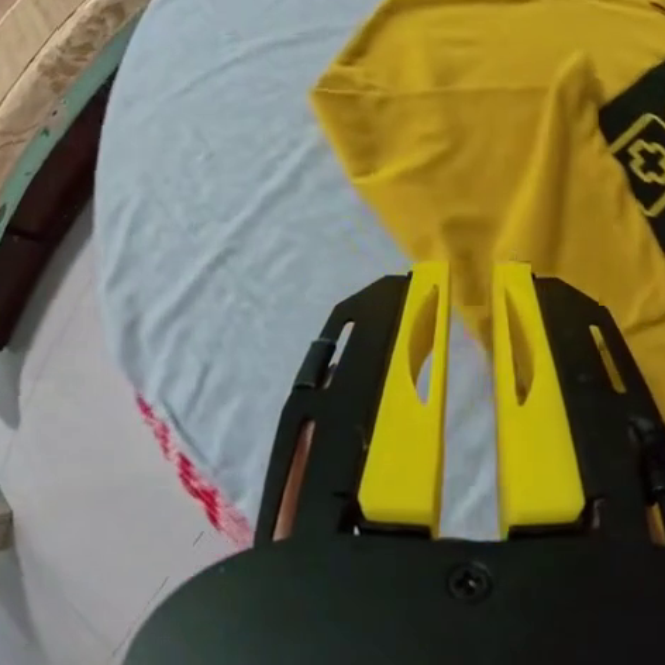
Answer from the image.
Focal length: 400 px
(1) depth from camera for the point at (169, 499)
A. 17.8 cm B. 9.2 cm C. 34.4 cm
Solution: C
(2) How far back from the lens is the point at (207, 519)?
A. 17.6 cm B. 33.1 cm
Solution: B
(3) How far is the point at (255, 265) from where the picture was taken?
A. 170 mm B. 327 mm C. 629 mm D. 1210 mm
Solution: B
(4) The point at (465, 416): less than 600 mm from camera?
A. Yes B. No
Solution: A
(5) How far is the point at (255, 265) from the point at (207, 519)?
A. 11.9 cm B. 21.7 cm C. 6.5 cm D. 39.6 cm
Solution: B
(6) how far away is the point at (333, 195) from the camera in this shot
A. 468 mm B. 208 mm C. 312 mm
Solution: C
